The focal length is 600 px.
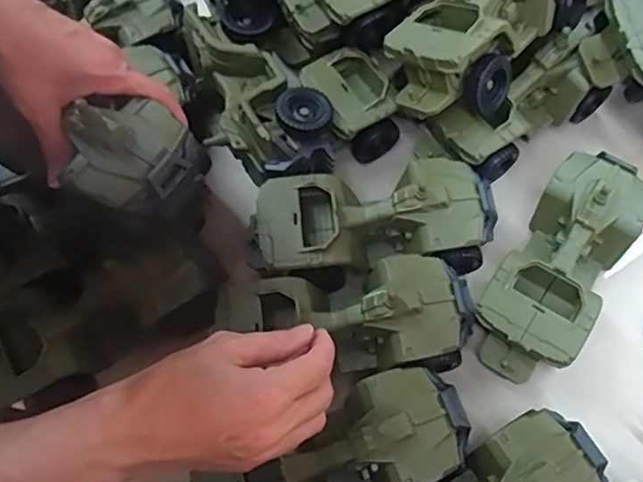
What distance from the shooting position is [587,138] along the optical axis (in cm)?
54.9

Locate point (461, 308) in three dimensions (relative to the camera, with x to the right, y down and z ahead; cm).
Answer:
(10.2, 4.9, 42.4)

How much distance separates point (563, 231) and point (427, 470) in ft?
0.716

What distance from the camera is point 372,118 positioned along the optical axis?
1.636 ft

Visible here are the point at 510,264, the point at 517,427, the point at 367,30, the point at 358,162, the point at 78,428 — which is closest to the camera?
the point at 78,428

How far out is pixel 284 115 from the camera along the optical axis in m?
0.483

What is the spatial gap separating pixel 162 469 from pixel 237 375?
129 mm

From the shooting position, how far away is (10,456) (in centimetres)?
30.1

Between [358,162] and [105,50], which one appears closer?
[105,50]

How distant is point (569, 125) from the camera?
553 mm

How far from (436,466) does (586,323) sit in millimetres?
146

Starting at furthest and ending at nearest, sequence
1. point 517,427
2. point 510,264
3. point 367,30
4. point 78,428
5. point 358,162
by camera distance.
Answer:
point 358,162 → point 367,30 → point 510,264 → point 517,427 → point 78,428

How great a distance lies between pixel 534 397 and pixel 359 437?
16.2 cm

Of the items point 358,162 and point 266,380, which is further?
point 358,162

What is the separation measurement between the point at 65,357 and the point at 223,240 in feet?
0.504

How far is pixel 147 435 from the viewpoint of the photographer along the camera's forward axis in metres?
0.308

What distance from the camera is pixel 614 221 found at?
440 mm

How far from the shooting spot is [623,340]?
0.459 metres

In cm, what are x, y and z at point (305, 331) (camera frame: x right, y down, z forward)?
(-0.8, 5.5, 36.7)

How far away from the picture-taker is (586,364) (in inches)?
17.98

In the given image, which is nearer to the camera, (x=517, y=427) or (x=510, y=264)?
(x=517, y=427)

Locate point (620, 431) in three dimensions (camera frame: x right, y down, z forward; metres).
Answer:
(0.231, 0.147, 0.435)

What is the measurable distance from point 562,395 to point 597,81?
256 millimetres
